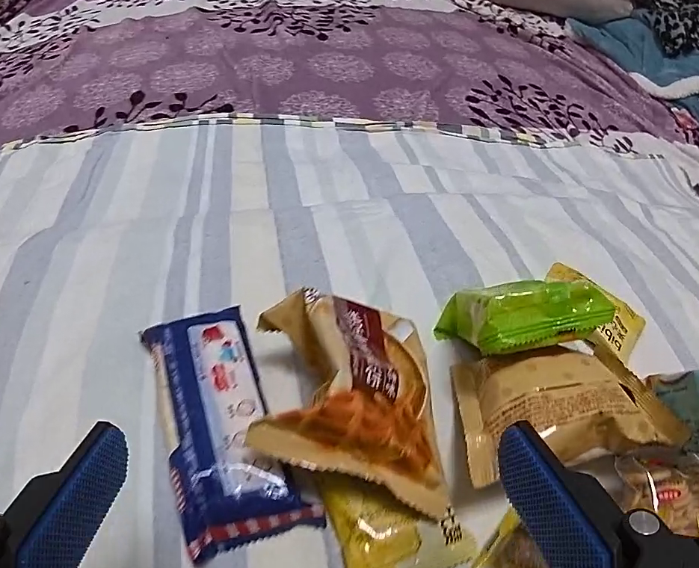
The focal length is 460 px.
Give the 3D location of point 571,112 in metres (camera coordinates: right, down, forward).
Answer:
(0.372, -0.283, 0.663)

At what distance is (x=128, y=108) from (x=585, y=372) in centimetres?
55.9

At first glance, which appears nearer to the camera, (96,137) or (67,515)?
(67,515)

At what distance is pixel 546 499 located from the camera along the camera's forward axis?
82 mm

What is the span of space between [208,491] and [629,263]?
331 millimetres

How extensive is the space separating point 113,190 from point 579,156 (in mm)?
560

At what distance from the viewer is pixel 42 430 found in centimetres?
17.7

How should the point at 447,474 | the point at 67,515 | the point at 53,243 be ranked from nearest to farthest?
the point at 67,515, the point at 447,474, the point at 53,243

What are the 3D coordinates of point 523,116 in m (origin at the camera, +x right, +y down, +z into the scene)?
(0.260, -0.247, 0.615)

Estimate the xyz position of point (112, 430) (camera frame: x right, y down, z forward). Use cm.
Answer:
(-5.7, 3.6, 9.7)

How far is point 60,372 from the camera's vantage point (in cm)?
20.3

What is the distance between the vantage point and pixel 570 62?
0.810 m

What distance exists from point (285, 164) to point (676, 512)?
1.335 feet

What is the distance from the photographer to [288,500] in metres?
0.159

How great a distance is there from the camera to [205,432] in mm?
170

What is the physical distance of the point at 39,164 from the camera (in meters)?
0.398

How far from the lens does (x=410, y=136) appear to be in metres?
0.505

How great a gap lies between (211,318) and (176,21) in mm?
742

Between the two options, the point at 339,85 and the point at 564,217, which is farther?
the point at 339,85

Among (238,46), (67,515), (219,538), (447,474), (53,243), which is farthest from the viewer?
(238,46)

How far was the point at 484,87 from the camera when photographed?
65.6 cm

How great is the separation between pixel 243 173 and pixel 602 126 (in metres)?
0.603

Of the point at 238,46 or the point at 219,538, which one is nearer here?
the point at 219,538
